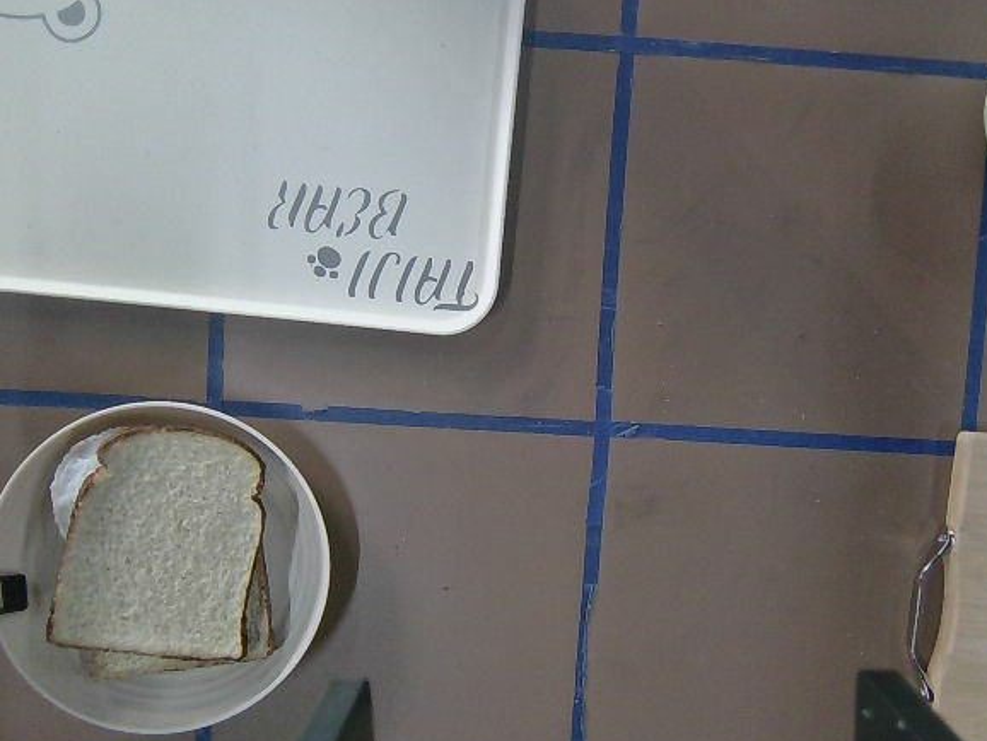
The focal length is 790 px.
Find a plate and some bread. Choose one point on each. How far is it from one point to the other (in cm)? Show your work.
Plate: pixel (180, 700), depth ≈ 49.9 cm
Bread: pixel (161, 559), depth ≈ 46.9 cm
Offset across the image ≈ 9.5 cm
Depth offset = 49.9 − 46.9 = 3.0 cm
Straight-line distance = √(offset across the image² + depth offset²) = √(9.5² + 3.0²) = 10.0 cm
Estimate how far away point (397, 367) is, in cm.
49.9
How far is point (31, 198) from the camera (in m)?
0.48
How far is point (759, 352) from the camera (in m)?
0.50
